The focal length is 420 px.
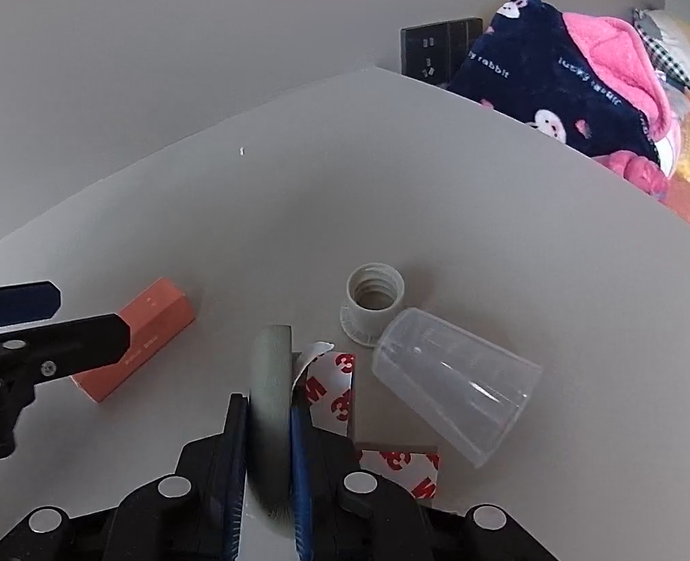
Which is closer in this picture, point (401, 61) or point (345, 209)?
point (345, 209)

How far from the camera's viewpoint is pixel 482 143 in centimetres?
30.8

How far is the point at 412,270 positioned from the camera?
21.9 cm

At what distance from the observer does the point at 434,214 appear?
250 mm

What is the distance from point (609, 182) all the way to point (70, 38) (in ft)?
1.343

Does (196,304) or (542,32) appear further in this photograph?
(542,32)

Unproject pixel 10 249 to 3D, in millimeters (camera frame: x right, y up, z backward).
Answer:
(-249, 27, -243)

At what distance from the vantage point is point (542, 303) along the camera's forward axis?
202 millimetres

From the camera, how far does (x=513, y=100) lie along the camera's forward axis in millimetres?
433

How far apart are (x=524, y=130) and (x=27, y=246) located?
0.410 m

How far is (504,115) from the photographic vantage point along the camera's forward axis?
1.128ft

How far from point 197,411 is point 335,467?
0.101 m

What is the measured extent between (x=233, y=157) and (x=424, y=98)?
0.619 feet

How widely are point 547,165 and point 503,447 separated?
22.5 centimetres

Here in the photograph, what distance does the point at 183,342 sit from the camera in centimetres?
18.9

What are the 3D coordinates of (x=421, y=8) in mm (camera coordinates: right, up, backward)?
(106, 323, -424)

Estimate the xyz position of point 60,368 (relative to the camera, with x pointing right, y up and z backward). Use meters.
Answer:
(-0.090, -0.028, -0.110)

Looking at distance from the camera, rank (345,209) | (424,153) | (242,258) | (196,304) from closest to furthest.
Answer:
1. (196,304)
2. (242,258)
3. (345,209)
4. (424,153)

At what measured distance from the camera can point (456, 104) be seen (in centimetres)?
35.7

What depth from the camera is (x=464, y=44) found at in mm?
494

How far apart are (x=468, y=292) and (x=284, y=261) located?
0.098 metres

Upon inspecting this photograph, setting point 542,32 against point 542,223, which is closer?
point 542,223

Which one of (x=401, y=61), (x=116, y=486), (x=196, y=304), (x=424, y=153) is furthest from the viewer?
(x=401, y=61)
